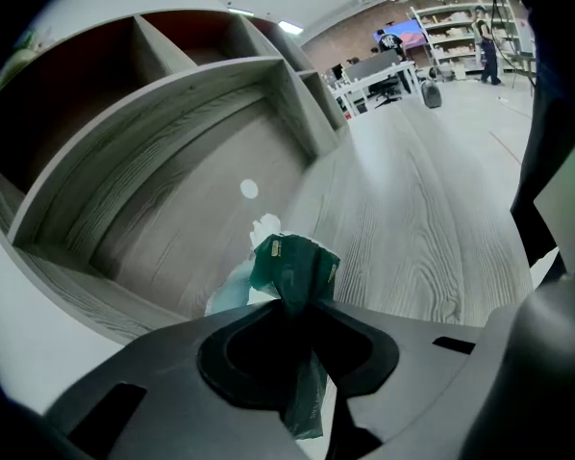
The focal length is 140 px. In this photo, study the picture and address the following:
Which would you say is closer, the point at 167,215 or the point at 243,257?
the point at 167,215

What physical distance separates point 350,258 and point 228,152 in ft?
1.09

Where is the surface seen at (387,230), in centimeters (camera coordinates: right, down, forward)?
(14.2, 0.1, 18.3)

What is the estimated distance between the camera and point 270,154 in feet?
1.29

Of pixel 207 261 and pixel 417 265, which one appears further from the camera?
pixel 207 261

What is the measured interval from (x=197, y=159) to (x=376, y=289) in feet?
1.22

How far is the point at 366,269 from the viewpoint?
0.561 ft

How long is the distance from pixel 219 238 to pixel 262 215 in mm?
122

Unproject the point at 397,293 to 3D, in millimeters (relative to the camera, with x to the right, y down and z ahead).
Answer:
(122, 71, 131)

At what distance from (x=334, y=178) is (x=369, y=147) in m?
0.14

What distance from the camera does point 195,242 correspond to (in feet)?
0.81

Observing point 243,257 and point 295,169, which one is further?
point 295,169

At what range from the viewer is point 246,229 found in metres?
0.33

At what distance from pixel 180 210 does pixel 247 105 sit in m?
0.35

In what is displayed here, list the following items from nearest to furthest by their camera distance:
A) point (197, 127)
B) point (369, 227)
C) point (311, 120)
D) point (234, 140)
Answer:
point (369, 227), point (197, 127), point (234, 140), point (311, 120)

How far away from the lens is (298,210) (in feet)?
1.18

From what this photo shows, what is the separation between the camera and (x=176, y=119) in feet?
0.65

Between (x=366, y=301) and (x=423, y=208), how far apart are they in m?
0.15

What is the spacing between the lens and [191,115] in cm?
22.0

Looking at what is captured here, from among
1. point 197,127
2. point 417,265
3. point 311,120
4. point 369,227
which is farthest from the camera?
point 311,120

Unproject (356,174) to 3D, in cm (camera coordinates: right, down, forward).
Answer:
(15.7, -12.7, 30.1)

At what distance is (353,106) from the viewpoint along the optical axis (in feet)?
6.48

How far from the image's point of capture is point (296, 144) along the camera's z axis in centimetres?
47.8
